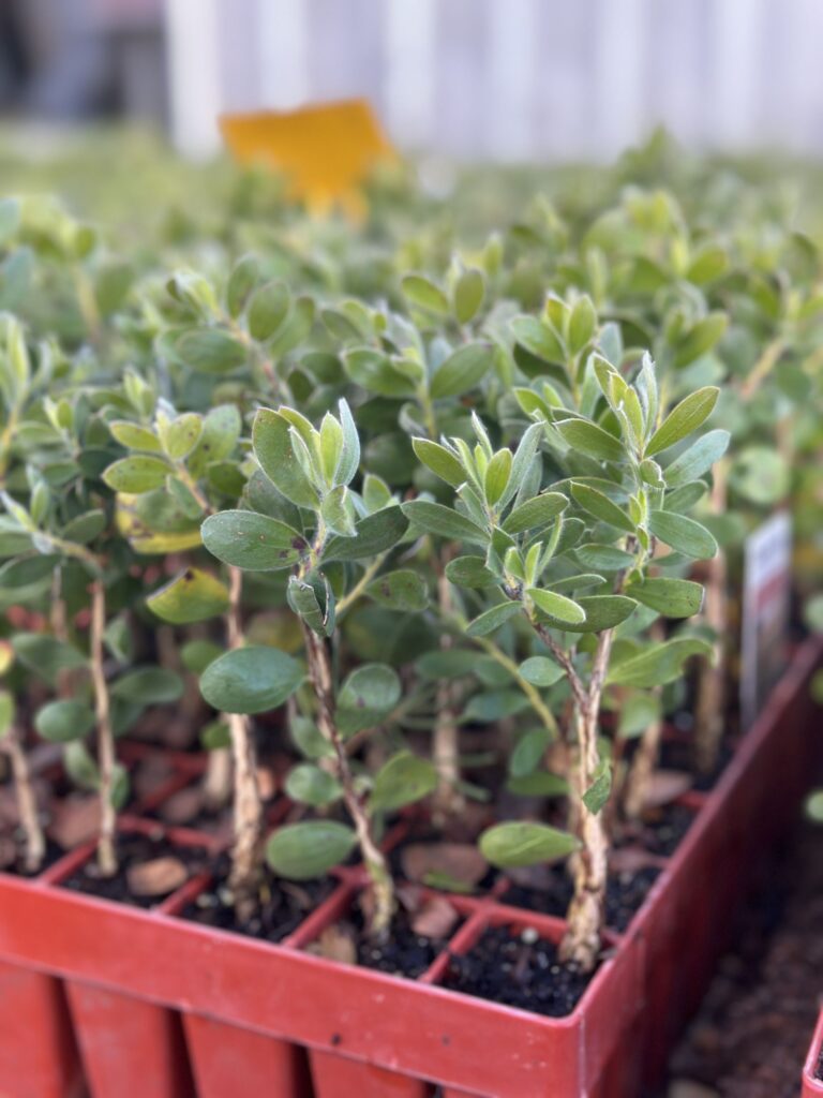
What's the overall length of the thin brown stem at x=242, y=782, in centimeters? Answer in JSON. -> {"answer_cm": 10.7}
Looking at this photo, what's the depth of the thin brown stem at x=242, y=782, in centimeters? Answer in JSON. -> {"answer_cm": 60.0}
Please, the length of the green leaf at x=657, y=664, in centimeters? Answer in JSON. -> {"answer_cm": 3.1}
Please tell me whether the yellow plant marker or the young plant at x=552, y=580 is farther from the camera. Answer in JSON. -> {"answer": "yellow plant marker"}
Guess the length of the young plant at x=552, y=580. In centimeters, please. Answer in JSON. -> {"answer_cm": 15.9}
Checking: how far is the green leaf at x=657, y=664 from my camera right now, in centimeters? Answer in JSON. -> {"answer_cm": 54.7}
